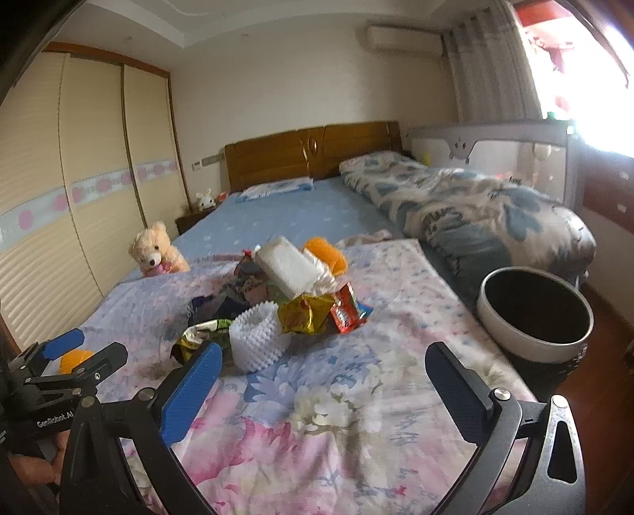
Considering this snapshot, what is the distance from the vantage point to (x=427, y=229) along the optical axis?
560 millimetres

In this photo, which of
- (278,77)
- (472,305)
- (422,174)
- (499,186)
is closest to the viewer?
(472,305)

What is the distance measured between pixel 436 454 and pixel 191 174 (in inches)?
113.10

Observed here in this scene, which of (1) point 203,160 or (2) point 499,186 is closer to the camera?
(2) point 499,186

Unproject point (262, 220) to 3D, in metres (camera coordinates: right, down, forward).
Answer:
(-0.309, -0.268, 1.221)

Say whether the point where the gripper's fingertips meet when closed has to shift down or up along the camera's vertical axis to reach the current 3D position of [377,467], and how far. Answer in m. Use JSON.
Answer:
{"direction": "down", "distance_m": 0.110}

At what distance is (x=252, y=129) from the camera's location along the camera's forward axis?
210.4cm

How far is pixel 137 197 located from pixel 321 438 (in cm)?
221.3

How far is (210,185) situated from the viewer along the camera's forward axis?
7.622 ft

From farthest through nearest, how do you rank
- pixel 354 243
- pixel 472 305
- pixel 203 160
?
pixel 203 160, pixel 354 243, pixel 472 305

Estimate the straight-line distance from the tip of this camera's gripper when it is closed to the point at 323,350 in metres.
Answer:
0.14

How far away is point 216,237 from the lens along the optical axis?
1068mm

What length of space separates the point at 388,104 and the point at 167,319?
8.551 ft

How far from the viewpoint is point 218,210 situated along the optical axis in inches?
66.41

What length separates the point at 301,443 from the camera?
164 millimetres

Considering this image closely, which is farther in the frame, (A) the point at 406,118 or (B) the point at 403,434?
(A) the point at 406,118

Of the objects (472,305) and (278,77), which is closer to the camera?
(472,305)

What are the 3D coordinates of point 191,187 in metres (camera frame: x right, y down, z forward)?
(-1.448, -0.929, 2.316)

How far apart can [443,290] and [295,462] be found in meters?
0.30

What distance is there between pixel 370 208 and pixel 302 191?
0.86 meters

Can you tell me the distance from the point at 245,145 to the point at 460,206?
223.3 centimetres

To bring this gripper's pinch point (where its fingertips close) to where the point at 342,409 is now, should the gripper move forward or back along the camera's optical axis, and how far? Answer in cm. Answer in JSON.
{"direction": "forward", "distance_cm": 6.1}

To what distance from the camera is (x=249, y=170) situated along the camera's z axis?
2.22 meters

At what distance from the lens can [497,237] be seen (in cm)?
42.6

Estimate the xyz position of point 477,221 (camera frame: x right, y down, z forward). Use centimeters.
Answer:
(36.4, -11.8, 48.1)

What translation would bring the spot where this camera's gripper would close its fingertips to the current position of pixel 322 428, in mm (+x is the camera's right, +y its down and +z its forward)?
(-1, 96, 47)

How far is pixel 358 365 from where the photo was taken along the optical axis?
0.24 m
